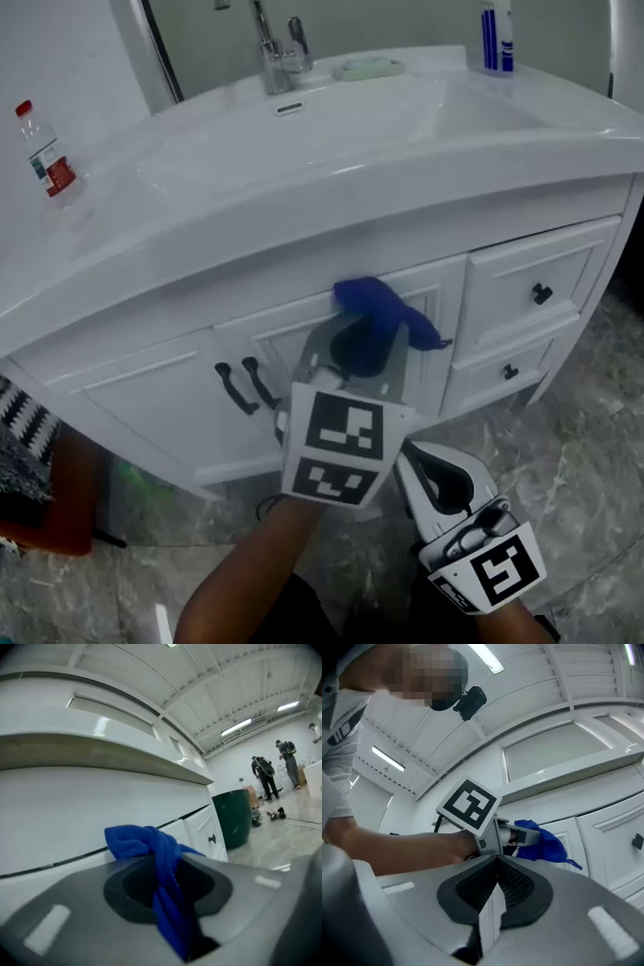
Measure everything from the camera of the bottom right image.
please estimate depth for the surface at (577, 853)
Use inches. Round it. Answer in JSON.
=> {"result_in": 5}
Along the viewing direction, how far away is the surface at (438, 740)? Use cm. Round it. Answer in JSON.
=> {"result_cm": 197}
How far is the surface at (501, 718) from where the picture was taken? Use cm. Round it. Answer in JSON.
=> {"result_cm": 151}
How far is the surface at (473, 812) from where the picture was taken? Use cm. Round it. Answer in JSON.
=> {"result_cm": 12}
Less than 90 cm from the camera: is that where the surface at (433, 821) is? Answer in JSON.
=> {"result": true}
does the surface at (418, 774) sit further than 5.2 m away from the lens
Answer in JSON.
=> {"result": false}
